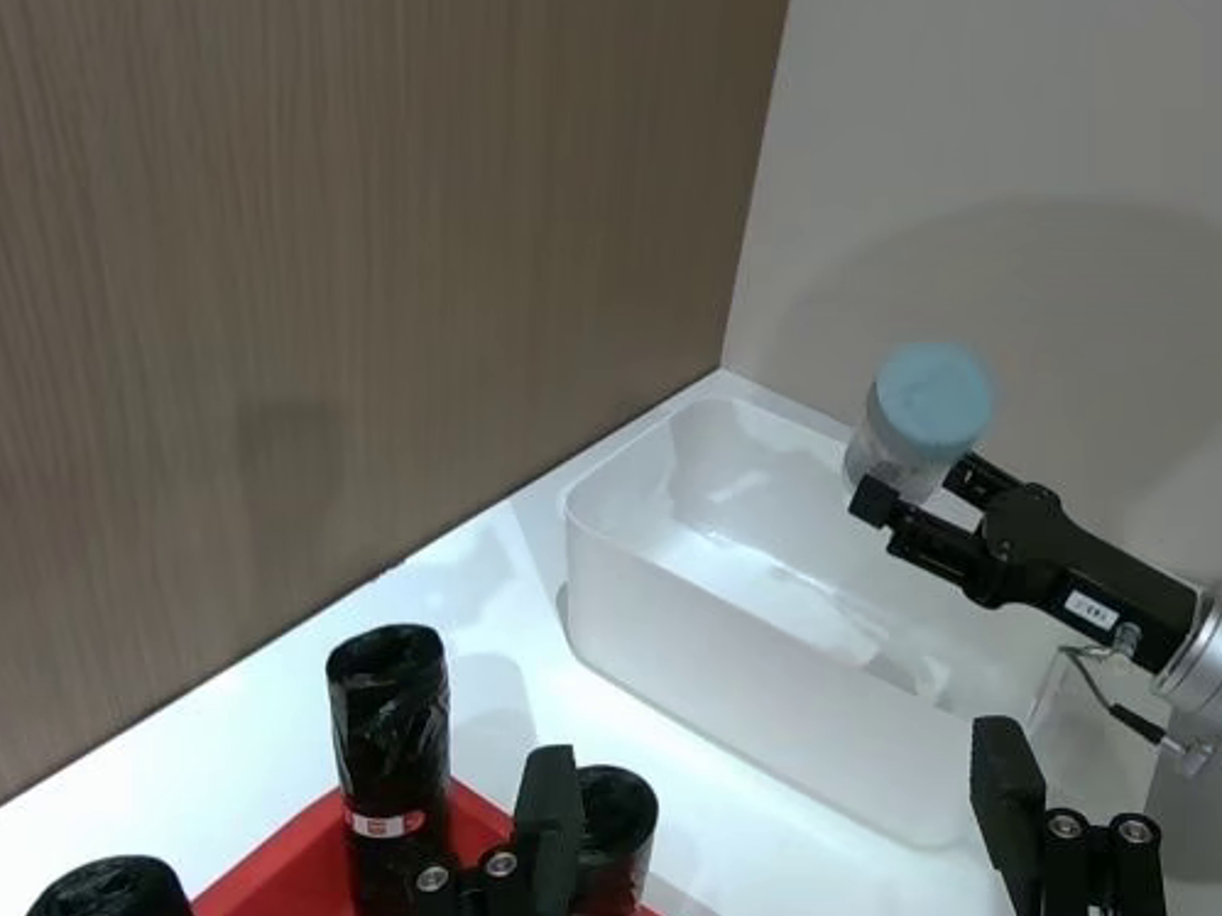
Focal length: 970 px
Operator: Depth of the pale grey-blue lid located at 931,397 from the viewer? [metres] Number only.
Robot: 0.401
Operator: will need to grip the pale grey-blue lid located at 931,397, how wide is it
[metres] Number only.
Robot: 0.052
